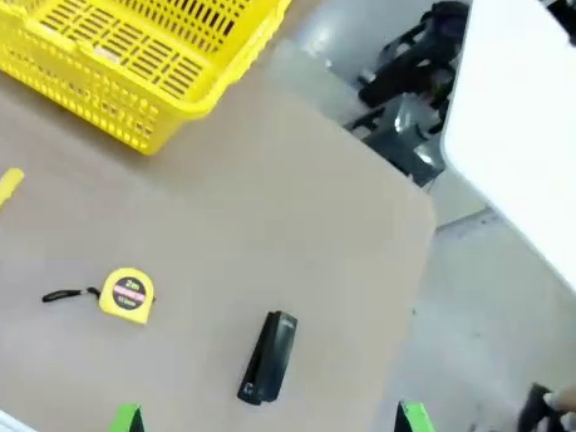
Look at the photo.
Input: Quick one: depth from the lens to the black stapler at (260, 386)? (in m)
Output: 0.521 metres
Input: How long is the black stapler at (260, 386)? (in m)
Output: 0.117 metres
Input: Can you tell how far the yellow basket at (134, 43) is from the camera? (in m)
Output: 0.583 metres
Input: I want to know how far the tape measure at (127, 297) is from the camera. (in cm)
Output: 50.5 centimetres
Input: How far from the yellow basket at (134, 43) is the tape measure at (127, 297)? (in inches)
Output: 14.4 inches
